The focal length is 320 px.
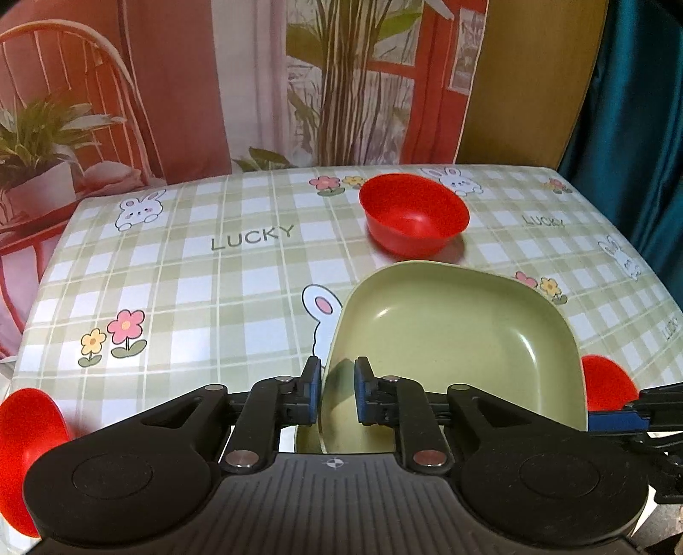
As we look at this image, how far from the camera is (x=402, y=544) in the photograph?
0.124 ft

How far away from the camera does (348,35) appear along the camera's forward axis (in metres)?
0.325

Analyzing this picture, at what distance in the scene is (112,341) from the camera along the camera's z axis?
0.238 m

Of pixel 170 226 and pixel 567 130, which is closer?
pixel 170 226

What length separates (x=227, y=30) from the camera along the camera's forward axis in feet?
0.919

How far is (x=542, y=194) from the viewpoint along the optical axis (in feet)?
1.516

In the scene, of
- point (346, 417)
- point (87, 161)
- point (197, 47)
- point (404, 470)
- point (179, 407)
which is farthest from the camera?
point (87, 161)

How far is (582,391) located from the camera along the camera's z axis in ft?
0.421

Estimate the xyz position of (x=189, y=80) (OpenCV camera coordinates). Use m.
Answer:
(-0.192, -0.273, 0.322)

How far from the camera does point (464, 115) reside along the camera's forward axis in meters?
0.453

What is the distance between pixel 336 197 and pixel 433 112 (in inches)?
9.32

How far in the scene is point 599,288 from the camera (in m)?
0.319

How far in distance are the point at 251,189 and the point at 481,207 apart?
1.037 ft

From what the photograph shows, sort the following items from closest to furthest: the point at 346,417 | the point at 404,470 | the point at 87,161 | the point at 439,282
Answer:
the point at 404,470 → the point at 346,417 → the point at 439,282 → the point at 87,161

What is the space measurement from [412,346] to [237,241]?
0.746 feet

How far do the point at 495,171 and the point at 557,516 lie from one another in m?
0.581

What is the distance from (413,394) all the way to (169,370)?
8.29 inches

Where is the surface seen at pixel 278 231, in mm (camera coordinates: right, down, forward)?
(-63, -63, 343)

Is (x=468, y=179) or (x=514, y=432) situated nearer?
(x=514, y=432)

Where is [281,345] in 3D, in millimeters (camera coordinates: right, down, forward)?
(-44, 46, 253)

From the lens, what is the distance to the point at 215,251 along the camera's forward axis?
0.318 metres

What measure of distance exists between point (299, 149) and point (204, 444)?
480mm

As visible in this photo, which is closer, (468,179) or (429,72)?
(429,72)
